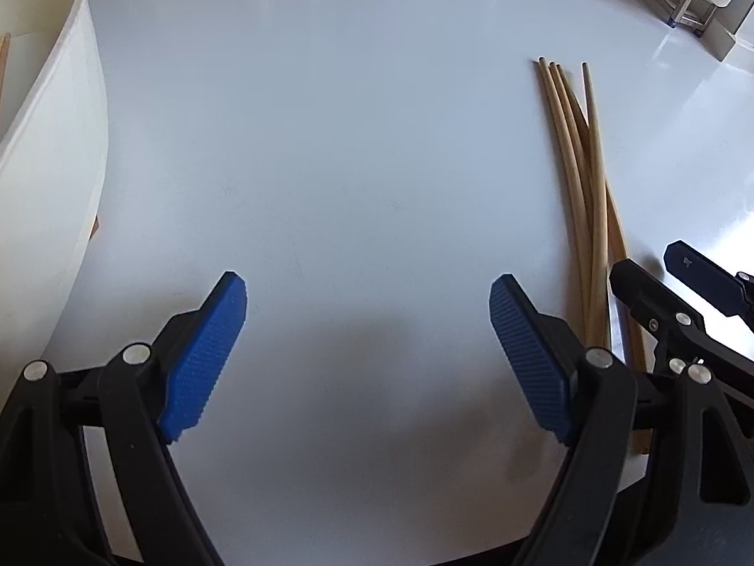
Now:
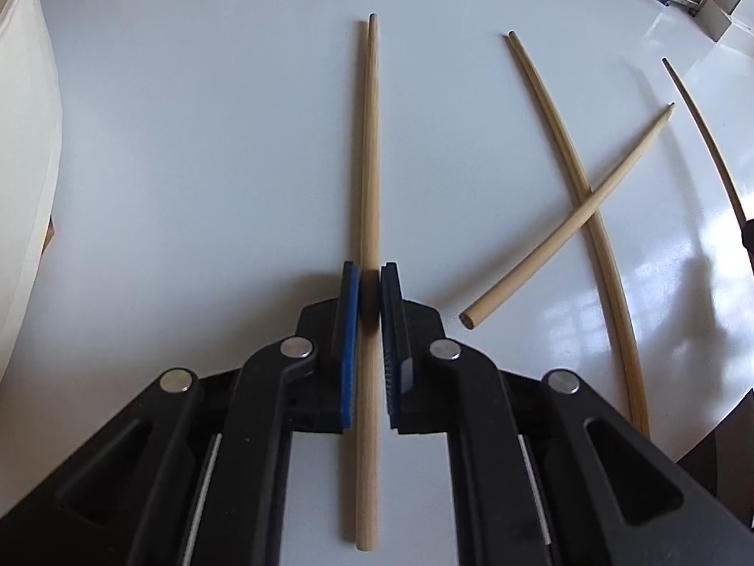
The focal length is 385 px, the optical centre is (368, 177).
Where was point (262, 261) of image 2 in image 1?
[296, 256]
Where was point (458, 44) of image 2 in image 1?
[474, 67]
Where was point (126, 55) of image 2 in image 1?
[165, 67]
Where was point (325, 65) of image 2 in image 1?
[352, 83]
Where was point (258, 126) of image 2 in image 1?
[292, 136]
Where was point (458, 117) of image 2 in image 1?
[474, 133]
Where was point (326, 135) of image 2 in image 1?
[354, 146]
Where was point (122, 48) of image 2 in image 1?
[161, 60]
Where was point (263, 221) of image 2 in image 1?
[297, 220]
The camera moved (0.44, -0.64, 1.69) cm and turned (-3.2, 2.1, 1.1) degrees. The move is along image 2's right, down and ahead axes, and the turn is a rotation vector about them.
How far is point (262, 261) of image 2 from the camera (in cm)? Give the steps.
Match in image 1: (296, 256)
Lens distortion: small
Corrected for the turn = (296, 256) rotated by (3.2, -2.1, -1.1) degrees = (283, 236)
Shift in y = 236 - 261 = -25 px
Pixels from centre = 236 - 177 = 59 px
Depth = (focal length * move down - pixels from centre * move ahead) / shift = (385 * (-0.64) - 59 * 1.69) / (-25) = (-246.4 - 99.71) / (-25) = -346.11 / (-25) = 13.8 cm
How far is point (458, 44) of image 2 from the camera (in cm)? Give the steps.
Match in image 1: (474, 67)
Lens distortion: too large to triangulate
Estimated depth ≈ 20.3 cm
